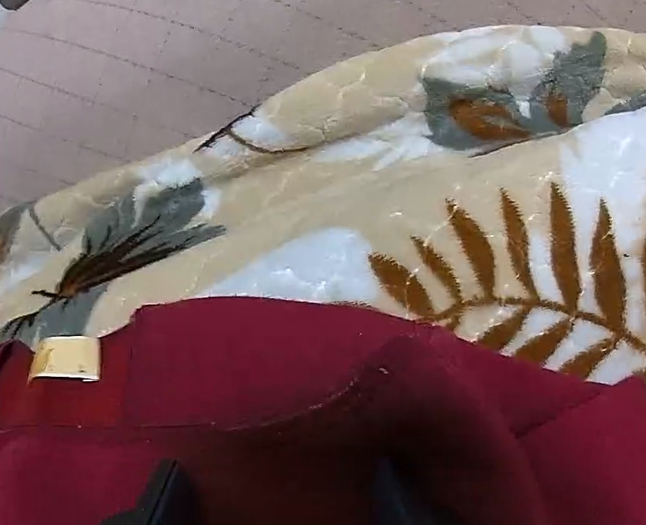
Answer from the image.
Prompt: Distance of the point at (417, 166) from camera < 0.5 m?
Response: yes

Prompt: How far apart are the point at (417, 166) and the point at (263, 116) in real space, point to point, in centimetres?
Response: 9.1 cm

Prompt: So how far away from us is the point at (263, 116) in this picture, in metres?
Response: 0.249 m

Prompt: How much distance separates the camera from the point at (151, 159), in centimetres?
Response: 28.1 cm

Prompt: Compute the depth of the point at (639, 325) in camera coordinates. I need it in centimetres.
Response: 12.0 cm

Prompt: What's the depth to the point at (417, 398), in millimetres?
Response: 107 mm

